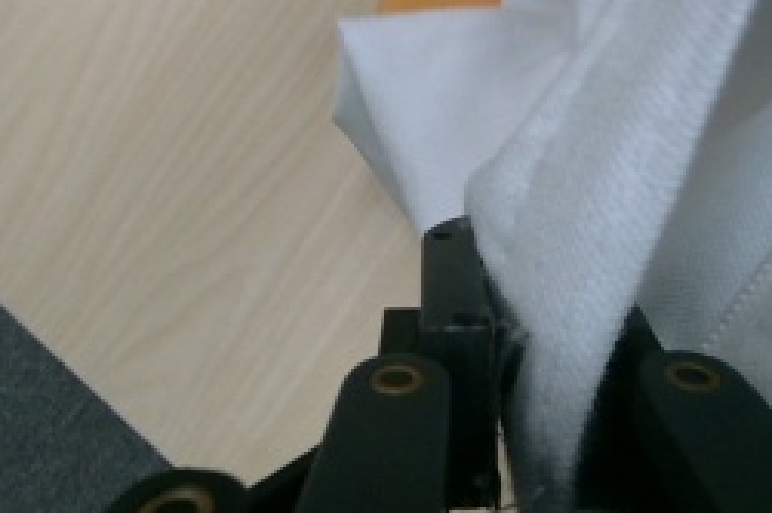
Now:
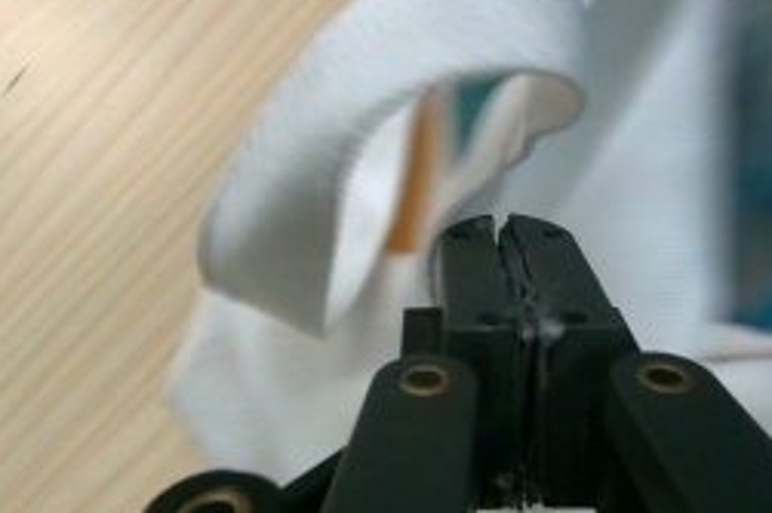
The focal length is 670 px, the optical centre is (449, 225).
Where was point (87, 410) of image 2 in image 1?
[250, 124]
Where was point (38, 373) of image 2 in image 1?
[213, 105]
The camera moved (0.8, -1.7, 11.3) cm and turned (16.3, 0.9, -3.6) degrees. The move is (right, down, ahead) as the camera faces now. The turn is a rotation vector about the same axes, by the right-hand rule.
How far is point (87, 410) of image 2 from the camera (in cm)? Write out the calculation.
In image 1: (250, 124)
Lens distortion: small
Without the rotation = (250, 124) rotated by (-16.3, -0.9, 3.6) degrees = (240, 303)
Shift in x = 240 - 87 = 153 px
Pixels from centre = 240 - 449 = -209 px
Depth = (focal length × move right - pixels from centre × move ahead) / shift = (670 × 0.8 - (-209) × 11.3) / 153 = (536 - (-2361.7)) / 153 = 2897.7 / 153 = 18.9 cm
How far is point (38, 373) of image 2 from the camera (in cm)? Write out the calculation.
In image 1: (213, 105)
Lens distortion: small
Without the rotation = (213, 105) rotated by (-16.3, -0.9, 3.6) degrees = (206, 282)
Shift in x = 206 - 38 = 168 px
Pixels from centre = 206 - 449 = -243 px
Depth = (focal length × move right - pixels from centre × move ahead) / shift = (670 × 0.8 - (-243) × 11.3) / 168 = (536 - (-2745.9)) / 168 = 3281.9 / 168 = 19.5 cm
